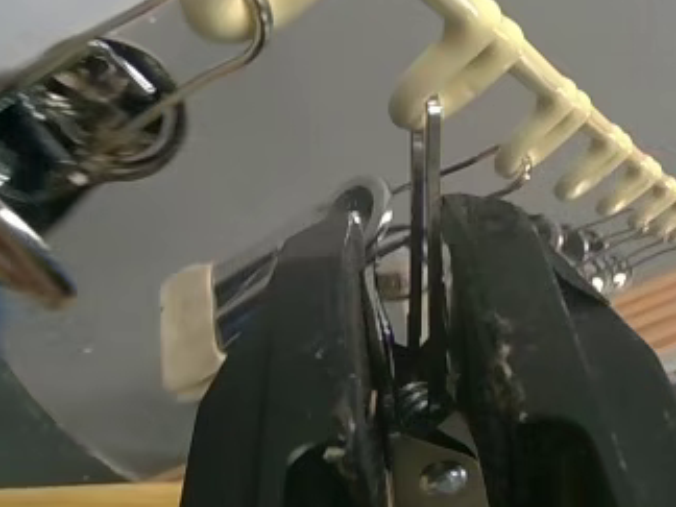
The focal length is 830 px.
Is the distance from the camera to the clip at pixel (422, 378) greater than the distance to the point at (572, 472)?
yes
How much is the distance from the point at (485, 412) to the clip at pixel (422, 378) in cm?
2.3 centimetres
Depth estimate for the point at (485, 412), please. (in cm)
6.9 centimetres
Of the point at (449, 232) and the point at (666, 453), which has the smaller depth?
the point at (666, 453)
